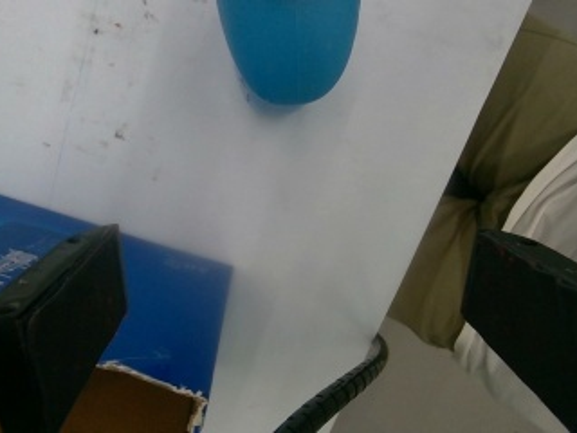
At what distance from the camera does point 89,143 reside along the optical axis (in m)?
0.300

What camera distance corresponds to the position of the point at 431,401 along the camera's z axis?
116.0 centimetres

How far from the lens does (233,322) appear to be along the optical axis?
344mm

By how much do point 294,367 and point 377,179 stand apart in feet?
0.605

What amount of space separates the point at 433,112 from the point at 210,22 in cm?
18.8

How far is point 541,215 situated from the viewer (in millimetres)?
431

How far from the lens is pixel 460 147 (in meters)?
0.332

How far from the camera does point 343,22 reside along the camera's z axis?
0.471ft

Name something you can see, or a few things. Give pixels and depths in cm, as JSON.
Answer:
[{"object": "box", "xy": [8, 262], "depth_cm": 20.3}]

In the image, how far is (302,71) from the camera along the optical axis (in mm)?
151

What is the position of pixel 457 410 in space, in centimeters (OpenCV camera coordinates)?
(48.8, 56.5, 117.8)

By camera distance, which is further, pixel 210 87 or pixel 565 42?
pixel 565 42

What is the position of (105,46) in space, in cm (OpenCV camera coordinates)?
(-13.9, -13.0, 28.6)

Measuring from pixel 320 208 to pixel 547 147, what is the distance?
301 millimetres

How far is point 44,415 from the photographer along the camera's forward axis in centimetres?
6.2

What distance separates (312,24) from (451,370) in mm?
1211

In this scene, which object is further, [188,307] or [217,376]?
[217,376]

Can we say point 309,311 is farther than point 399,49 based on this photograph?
Yes
